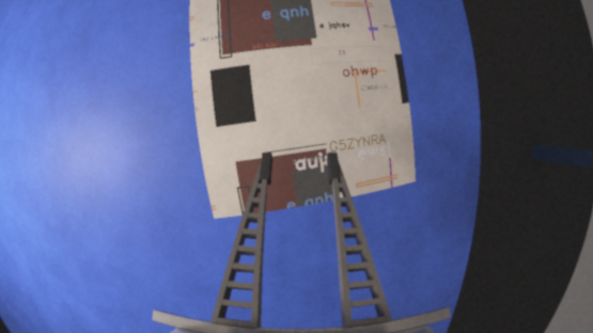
### how far till the fingertips are even with the sheet of paper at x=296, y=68
about 10.3 centimetres

### How far laterally do the gripper fingers have to travel to be aligned with the sheet of paper?
left by 0.3 centimetres

### What is the remaining forward travel for the fingers to reach the point at x=315, y=35?
about 12.9 centimetres

### What is the depth gap between the gripper fingertips and the point at x=339, y=68, along the approach direction only?
about 10.9 centimetres

### Is the point at x=315, y=35 further left than the gripper is? Yes or no?
no

### Please say if the point at x=339, y=68 is on the left or right of the tool.
right

